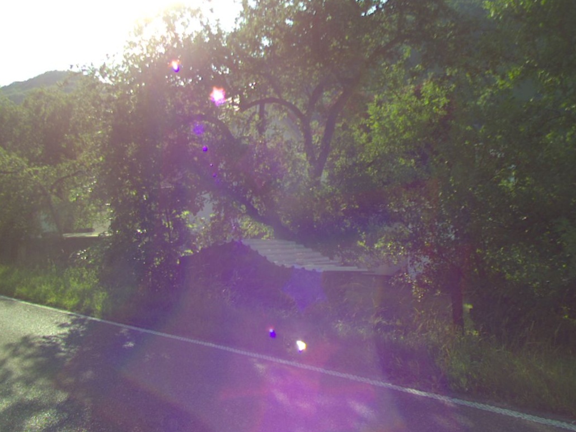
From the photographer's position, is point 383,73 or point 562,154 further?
point 383,73

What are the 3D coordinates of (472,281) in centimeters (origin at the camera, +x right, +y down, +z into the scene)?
(223, 78, 724)

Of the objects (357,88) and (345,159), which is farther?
(345,159)

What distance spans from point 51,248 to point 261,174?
6.22 metres

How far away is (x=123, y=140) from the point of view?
9.48 metres

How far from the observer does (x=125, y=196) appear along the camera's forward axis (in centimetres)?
975

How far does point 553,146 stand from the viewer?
6.10m

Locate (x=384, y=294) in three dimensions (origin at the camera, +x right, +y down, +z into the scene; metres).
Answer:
(2.63, 2.10, 16.01)

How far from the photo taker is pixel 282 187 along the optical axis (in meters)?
11.1

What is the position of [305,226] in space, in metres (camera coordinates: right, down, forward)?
(0.32, 0.20, 11.04)

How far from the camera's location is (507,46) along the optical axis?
5934 millimetres

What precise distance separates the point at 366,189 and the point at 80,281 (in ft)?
19.8

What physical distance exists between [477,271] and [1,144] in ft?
68.6

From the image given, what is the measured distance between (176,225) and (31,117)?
45.6ft

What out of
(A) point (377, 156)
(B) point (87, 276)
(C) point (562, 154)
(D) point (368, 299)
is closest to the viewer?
(C) point (562, 154)

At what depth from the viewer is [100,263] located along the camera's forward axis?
447 inches

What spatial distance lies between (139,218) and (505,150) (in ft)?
20.8

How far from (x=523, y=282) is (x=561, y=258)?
1029 mm

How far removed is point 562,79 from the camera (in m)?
6.02

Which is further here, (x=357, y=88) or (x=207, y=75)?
(x=357, y=88)

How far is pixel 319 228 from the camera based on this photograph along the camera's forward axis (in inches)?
473

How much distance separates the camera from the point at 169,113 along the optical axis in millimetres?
11316

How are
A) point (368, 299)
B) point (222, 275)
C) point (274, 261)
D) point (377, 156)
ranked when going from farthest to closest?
point (368, 299) → point (377, 156) → point (222, 275) → point (274, 261)
